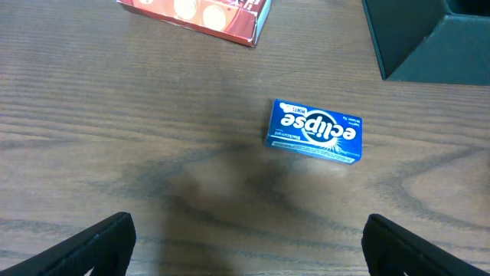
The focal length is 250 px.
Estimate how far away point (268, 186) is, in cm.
20.1
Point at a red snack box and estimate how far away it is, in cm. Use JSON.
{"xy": [230, 19], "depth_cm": 22.7}
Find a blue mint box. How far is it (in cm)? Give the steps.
Location: (317, 133)
Edge pixels: (270, 122), (361, 142)
Apparent size = √((361 − 270)² + (142 − 122)²) = 93 px
Actual size ≈ 7.5 cm
Depth = focal length × actual size ÷ apparent size = 250 × 7.5 ÷ 93 = 20.2 cm
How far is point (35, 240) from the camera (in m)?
0.17
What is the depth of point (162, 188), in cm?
19.3
